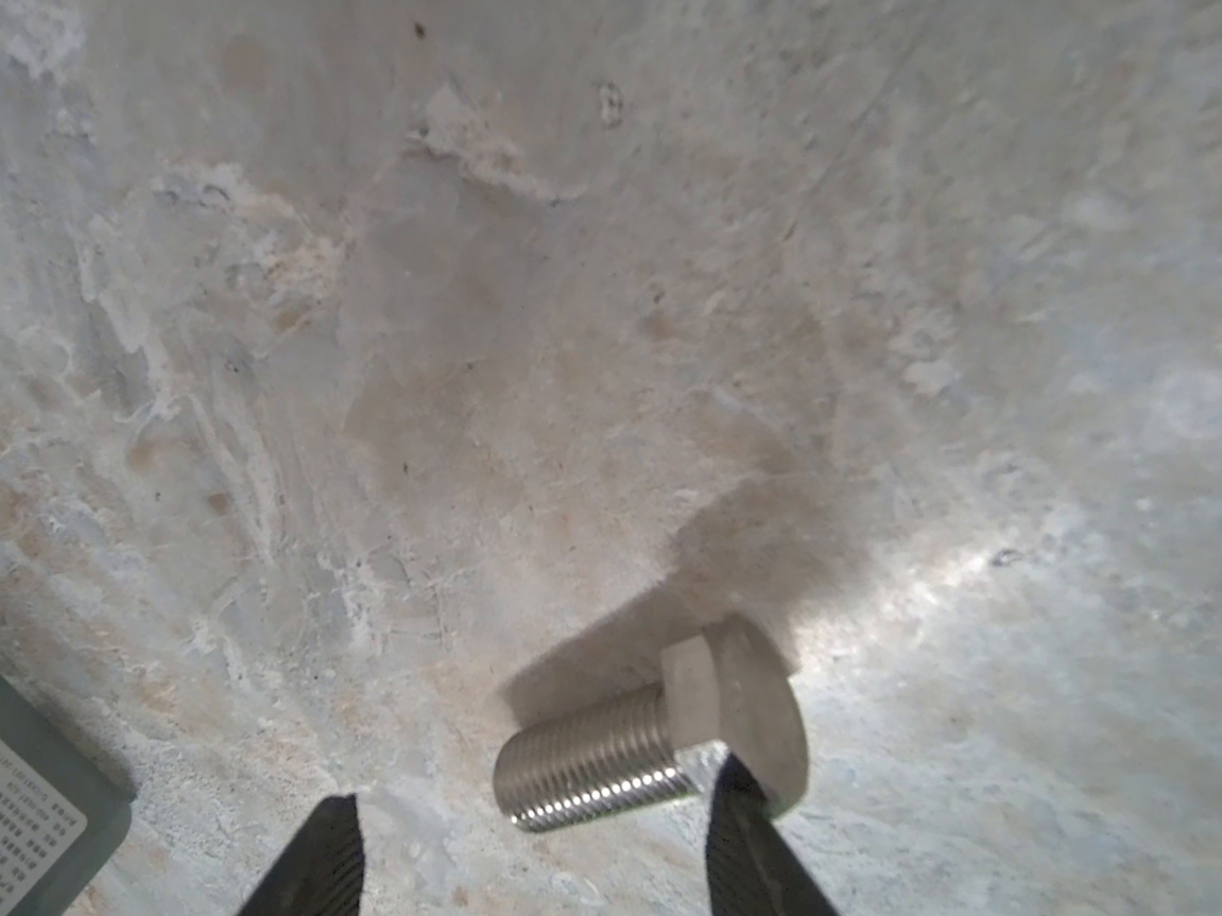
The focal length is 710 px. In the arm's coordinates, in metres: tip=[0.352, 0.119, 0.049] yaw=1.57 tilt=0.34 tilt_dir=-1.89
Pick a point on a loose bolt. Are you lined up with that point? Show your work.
Loose bolt: at (640, 750)
Spot straight below the gripper: (586, 671)
Offset right in the picture ≈ 0.012 m
Offset up in the picture ≈ -0.001 m
Picture right, in the arm's axes = (cos(yaw), sin(yaw)) = (cos(1.57), sin(1.57)) = (0.001, 1.000)
Picture up, in the arm's axes = (-sin(yaw), cos(yaw)) = (-1.000, 0.001)
Move = offset right × picture right + offset up × picture up = 0.012 × (0.001, 1.000) + (-0.001) × (-1.000, 0.001) = (0.001, 0.012) m
Goal = tip + move = (0.352, 0.119) + (0.001, 0.012) = (0.353, 0.131) m
Distance to move = √(0.001² + 0.012²) = 0.012 m
Lined up (within 0.02 m)? 0.012 < 0.02, so yes
